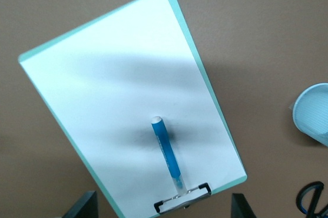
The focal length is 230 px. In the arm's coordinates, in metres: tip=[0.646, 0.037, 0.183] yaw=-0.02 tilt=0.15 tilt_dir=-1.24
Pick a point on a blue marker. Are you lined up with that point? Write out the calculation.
Blue marker: at (166, 154)
Where the gripper would land: (166, 126)
Offset right in the image ≈ 0.000 m
Offset up in the image ≈ -0.039 m
Image right, in the arm's axes = (cos(yaw), sin(yaw)) = (cos(-0.02), sin(-0.02)) = (1.000, -0.020)
Image up, in the arm's axes = (-sin(yaw), cos(yaw)) = (0.020, 1.000)
Move = offset right × image right + offset up × image up = 0.000 × (1.000, -0.020) + (-0.039) × (0.020, 1.000) = (-0.001, -0.039) m
Goal = tip + move = (0.646, 0.037) + (-0.001, -0.039) = (0.645, -0.002) m
Distance to move = √((-0.001)² + (-0.039)²) = 0.039 m
Lined up (within 0.02 m)? 0.039 ≥ 0.02, so no
